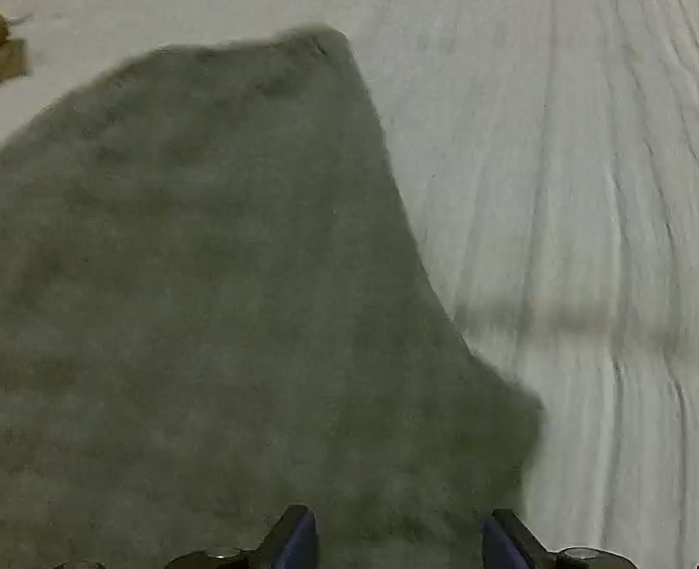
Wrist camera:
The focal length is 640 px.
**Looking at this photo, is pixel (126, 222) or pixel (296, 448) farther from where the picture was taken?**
pixel (126, 222)

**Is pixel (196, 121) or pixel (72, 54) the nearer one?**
pixel (196, 121)

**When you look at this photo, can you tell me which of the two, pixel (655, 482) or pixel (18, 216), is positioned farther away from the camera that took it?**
pixel (18, 216)

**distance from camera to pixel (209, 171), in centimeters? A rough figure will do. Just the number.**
28

